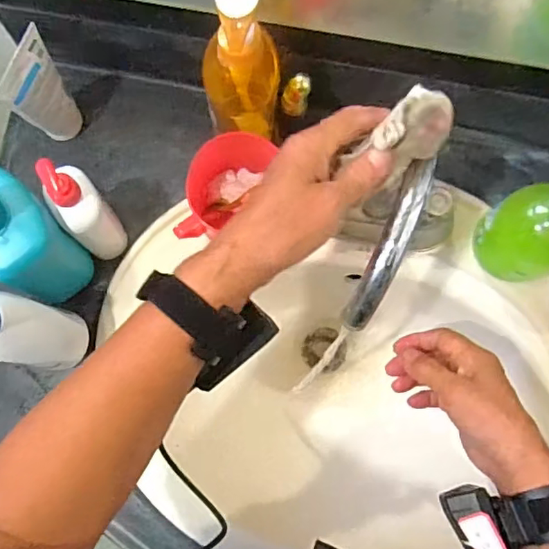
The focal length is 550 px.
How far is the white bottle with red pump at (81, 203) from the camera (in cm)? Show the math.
Endpoints: (42, 157), (116, 258)
Physical size: about 12.4 cm
Size in pixels = sqrt((116 - 42)^2 + (258 - 157)^2) = 125 px
Distance from the camera = focal length * physical size / size in pixels = 550 * 12.4 / 125 = 54.6 cm
